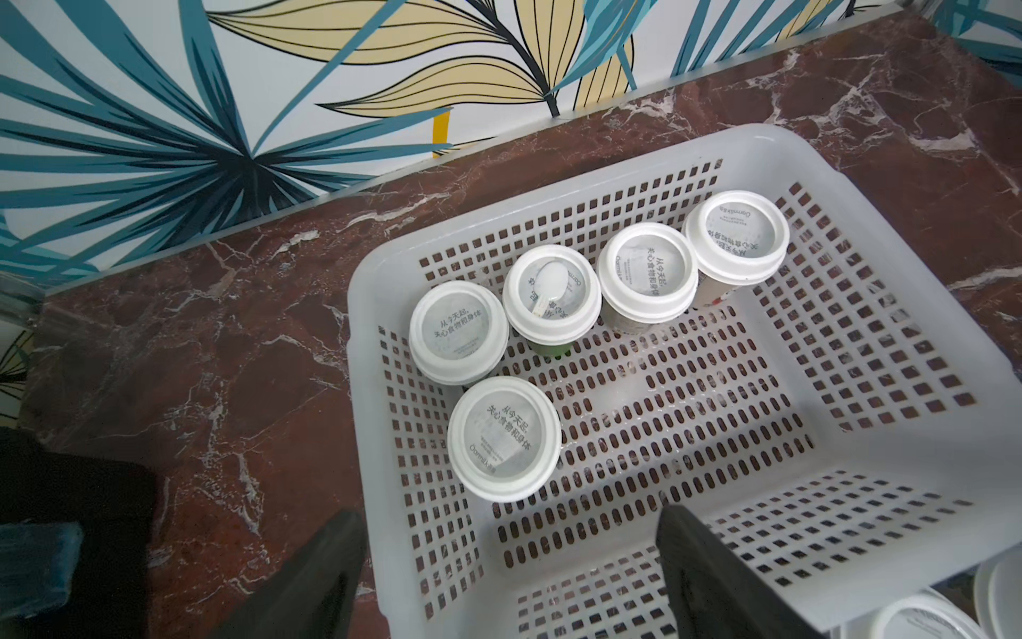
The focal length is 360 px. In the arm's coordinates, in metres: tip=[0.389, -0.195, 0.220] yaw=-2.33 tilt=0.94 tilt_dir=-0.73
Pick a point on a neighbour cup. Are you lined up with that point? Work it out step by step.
Neighbour cup: pixel (458, 330)
Spot straight below the gripper: (521, 516)
Gap right in the picture ≈ -0.041 m
Gap up in the picture ≈ 0.109 m
Picture right, in the arm's axes = (cos(yaw), sin(yaw)) = (cos(-2.33), sin(-2.33)) = (-0.688, -0.725)
Picture up, in the arm's axes = (-sin(yaw), cos(yaw)) = (0.725, -0.688)
Move = gap right × picture right + gap up × picture up = -0.041 × (-0.688, -0.725) + 0.109 × (0.725, -0.688) = (0.107, -0.045) m
New position = tip + move = (0.389, -0.195) + (0.107, -0.045) = (0.496, -0.240) m
Length of the move = √(0.107² + (-0.045)²) = 0.116 m
Lined up (within 0.02 m)? 0.116 ≥ 0.02, so no
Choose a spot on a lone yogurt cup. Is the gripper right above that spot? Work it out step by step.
Lone yogurt cup: pixel (502, 437)
Spot straight below the gripper: (521, 516)
Gap right in the picture ≈ -0.010 m
Gap up in the picture ≈ 0.043 m
Picture right, in the arm's axes = (cos(yaw), sin(yaw)) = (cos(-2.33), sin(-2.33)) = (-0.688, -0.725)
Picture up, in the arm's axes = (-sin(yaw), cos(yaw)) = (0.725, -0.688)
Move = gap right × picture right + gap up × picture up = -0.010 × (-0.688, -0.725) + 0.043 × (0.725, -0.688) = (0.038, -0.022) m
New position = tip + move = (0.389, -0.195) + (0.038, -0.022) = (0.427, -0.217) m
Length of the move = √(0.038² + (-0.022)²) = 0.044 m
Lined up (within 0.02 m)? 0.044 ≥ 0.02, so no
